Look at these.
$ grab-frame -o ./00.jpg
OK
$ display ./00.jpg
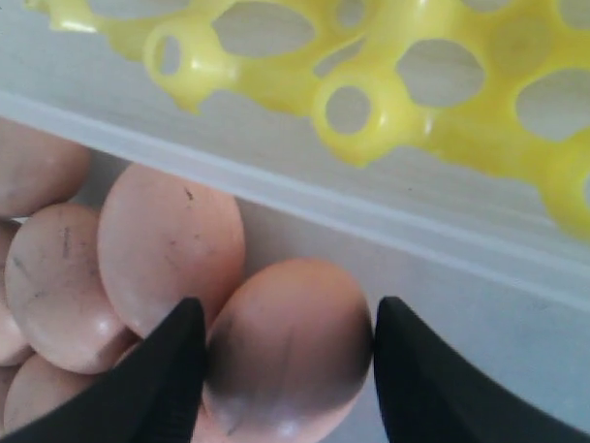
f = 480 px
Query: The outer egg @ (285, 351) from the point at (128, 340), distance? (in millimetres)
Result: 67 mm
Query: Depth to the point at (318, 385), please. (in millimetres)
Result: 108 mm
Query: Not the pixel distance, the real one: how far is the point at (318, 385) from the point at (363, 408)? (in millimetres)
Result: 56 mm
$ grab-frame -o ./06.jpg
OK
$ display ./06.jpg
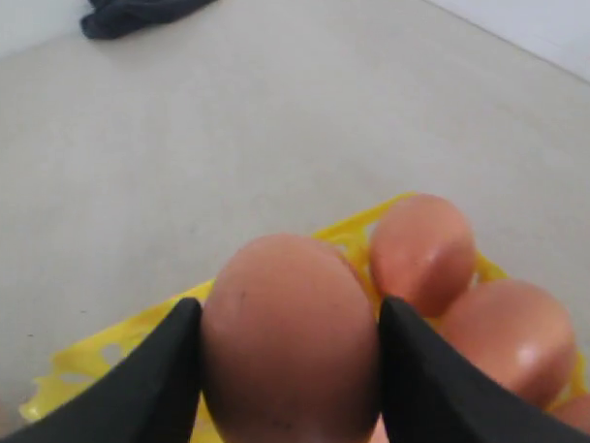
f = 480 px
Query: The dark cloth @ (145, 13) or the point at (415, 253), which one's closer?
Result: The point at (415, 253)
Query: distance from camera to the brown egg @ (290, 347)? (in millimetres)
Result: 95 mm
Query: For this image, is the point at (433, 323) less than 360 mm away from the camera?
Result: Yes
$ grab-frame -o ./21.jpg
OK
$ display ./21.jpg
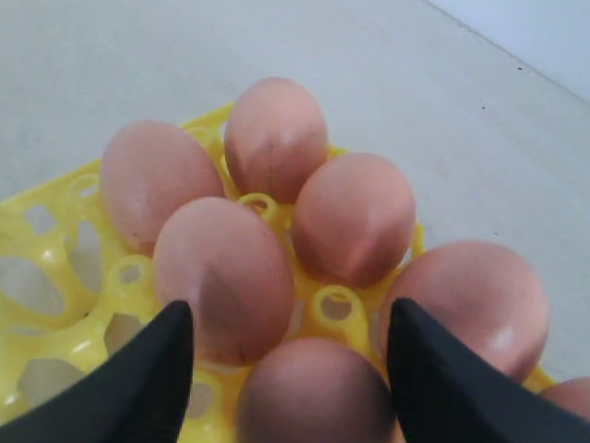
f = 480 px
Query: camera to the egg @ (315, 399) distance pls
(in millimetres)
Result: 107 mm
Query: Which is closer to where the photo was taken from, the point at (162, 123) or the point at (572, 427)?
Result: The point at (572, 427)
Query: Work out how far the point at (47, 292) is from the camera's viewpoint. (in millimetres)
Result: 212 mm
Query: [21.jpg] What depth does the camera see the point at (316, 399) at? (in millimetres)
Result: 107 mm
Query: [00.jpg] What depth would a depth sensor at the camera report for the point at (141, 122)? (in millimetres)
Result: 184 mm
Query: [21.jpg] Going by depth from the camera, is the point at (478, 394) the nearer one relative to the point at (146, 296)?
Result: Yes
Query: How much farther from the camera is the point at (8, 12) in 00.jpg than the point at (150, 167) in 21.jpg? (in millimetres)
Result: 51 mm
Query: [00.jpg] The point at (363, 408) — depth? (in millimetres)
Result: 157 mm
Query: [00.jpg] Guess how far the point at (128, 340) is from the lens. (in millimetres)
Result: 153 mm
